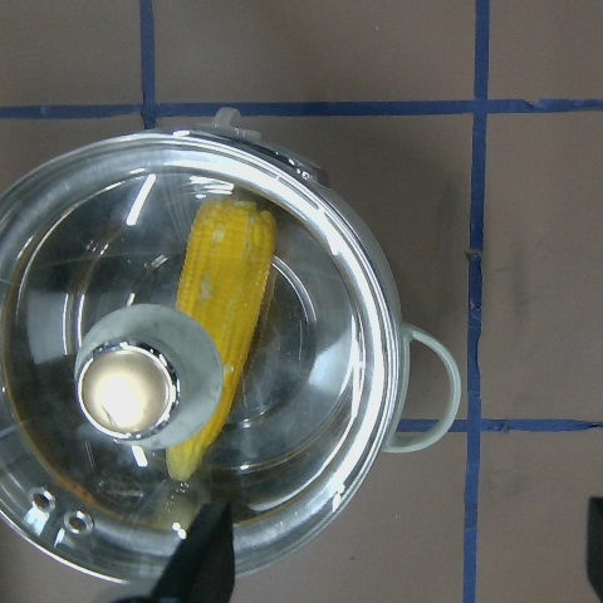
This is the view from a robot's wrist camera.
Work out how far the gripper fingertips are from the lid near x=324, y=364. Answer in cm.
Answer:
roughly 24.7 centimetres
